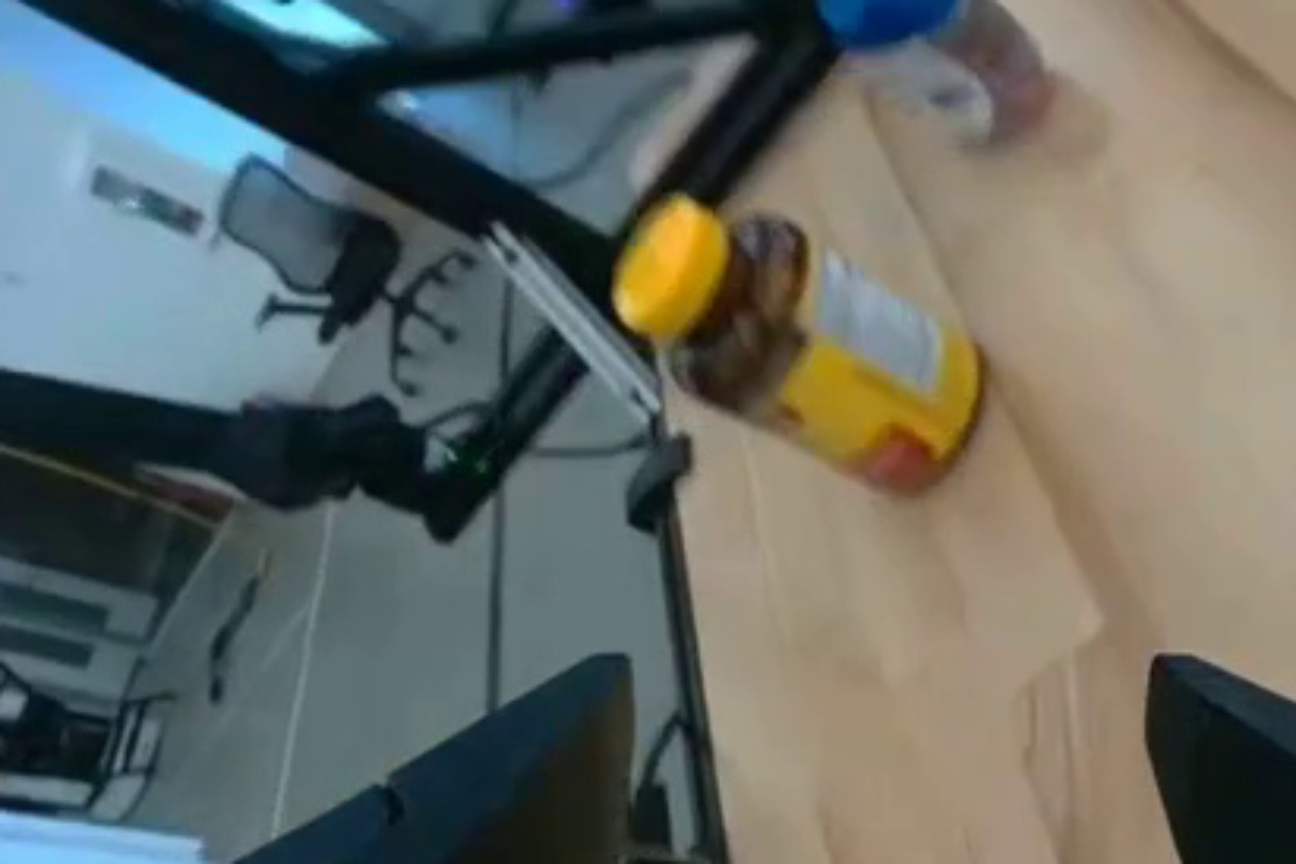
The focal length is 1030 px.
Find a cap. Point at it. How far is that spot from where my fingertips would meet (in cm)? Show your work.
Where the fingertips would meet: pixel (904, 690), depth ≈ 10.9 cm
Cap: pixel (676, 256), depth ≈ 34.1 cm
Ahead = object depth − fingertip depth = 34.1 − 10.9 = 23.2 cm
Right of the fingertips ≈ -5.3 cm
Down from the fingertips ≈ -10.5 cm
Total distance = √(ahead² + right² + down²) = √(23.2² + (-5.3)² + (-10.5)²) = 26.0 cm
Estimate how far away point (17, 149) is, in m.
4.275
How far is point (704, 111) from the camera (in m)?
0.659
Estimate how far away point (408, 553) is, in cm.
369.1
